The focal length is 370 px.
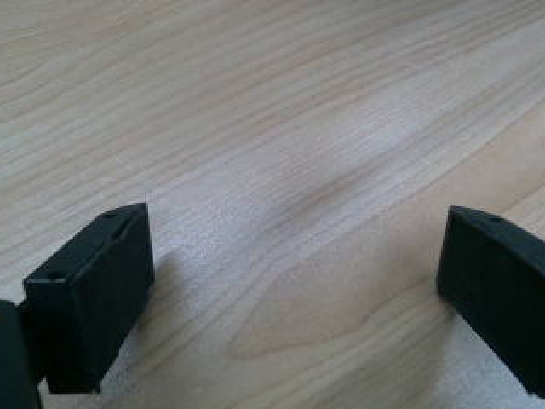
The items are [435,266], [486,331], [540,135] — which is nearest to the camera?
[486,331]

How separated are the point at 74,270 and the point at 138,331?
0.043m

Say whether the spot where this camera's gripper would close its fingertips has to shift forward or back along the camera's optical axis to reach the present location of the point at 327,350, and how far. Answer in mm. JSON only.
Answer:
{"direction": "back", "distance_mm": 19}

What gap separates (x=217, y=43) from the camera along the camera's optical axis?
147mm

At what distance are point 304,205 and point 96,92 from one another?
0.087 m

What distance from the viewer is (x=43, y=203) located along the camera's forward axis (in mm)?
111

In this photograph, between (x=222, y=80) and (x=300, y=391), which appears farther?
(x=222, y=80)

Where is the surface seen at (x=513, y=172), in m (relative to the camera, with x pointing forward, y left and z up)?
(0.122, -0.078, 0.010)

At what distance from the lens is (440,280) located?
0.334ft

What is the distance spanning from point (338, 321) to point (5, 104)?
0.135m

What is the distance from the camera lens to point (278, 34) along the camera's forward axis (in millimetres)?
151

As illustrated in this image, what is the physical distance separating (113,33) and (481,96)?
145mm

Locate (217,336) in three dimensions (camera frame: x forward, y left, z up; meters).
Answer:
(0.096, 0.014, -0.034)

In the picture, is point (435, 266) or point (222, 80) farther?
point (222, 80)

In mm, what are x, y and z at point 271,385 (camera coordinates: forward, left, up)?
(91, 0, -45)

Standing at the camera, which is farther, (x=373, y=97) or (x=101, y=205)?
(x=373, y=97)

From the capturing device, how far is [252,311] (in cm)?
9.9

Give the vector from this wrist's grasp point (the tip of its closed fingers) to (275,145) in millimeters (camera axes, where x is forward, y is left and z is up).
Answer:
(11, 5, 27)

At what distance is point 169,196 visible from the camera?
0.375 ft

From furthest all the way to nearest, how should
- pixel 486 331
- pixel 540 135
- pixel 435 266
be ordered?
pixel 540 135
pixel 435 266
pixel 486 331

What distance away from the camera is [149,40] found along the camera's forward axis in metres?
0.146

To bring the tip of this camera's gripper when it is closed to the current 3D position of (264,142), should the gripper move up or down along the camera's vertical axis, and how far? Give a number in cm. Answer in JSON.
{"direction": "up", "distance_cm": 2.9}

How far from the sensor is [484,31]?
0.155 meters

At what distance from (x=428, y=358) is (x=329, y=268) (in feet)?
0.109

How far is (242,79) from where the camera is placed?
0.138 metres

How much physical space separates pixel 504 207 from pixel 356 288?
55 mm

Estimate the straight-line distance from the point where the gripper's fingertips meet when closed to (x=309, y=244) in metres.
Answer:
0.009
